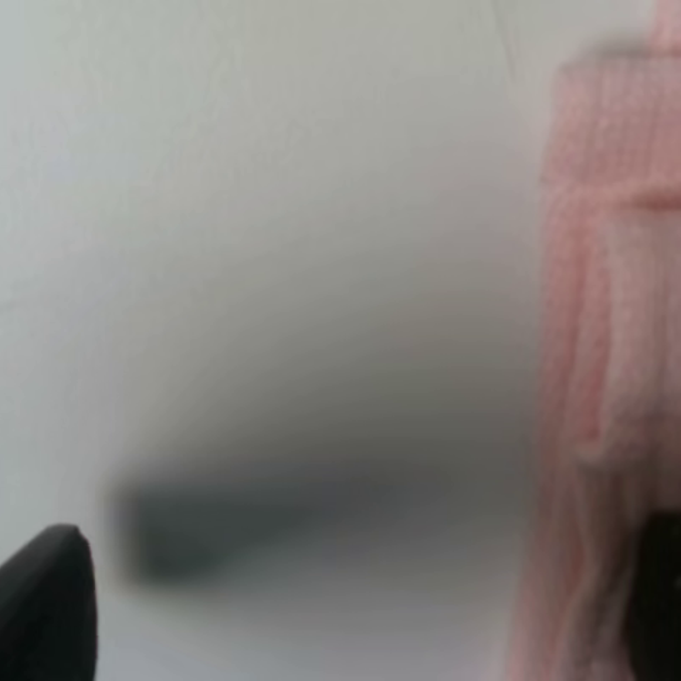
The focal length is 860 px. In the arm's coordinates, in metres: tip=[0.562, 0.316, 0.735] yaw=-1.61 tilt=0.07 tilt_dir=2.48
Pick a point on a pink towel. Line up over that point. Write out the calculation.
Pink towel: pixel (663, 284)
Going straight down, the gripper lands at: (353, 535)
Offset right in the image ≈ 0.036 m
Offset up in the image ≈ 0.042 m
Image right, in the arm's axes = (cos(yaw), sin(yaw)) = (cos(-1.61), sin(-1.61)) = (-0.039, -0.999)
Image up, in the arm's axes = (-sin(yaw), cos(yaw)) = (0.999, -0.039)
Move = offset right × image right + offset up × image up = 0.036 × (-0.039, -0.999) + 0.042 × (0.999, -0.039) = (0.041, -0.038) m
Target = tip + move = (0.562, 0.316) + (0.041, -0.038) = (0.603, 0.278) m
Distance to move = √(0.041² + (-0.038)²) = 0.056 m
Lined up before moving (within 0.02 m)? 0.056 ≥ 0.02, so no
